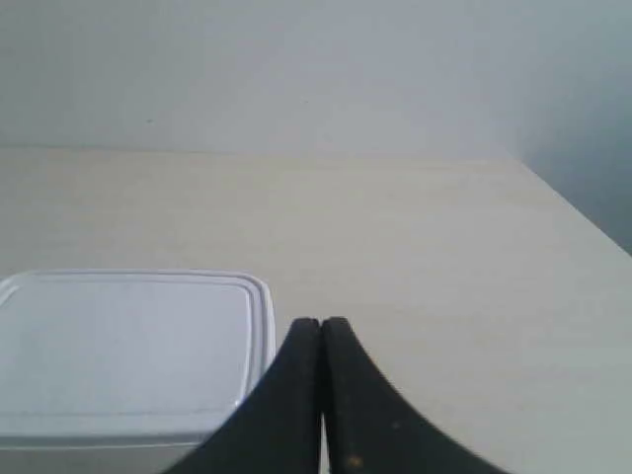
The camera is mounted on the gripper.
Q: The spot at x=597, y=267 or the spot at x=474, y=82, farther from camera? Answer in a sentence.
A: Depth comparison of the spot at x=597, y=267 and the spot at x=474, y=82: the farther is the spot at x=474, y=82.
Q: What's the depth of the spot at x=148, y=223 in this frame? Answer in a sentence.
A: The picture puts the spot at x=148, y=223 at a depth of 0.521m.
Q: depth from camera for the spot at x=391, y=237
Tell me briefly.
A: From the lens, the spot at x=391, y=237 is about 0.538m away.
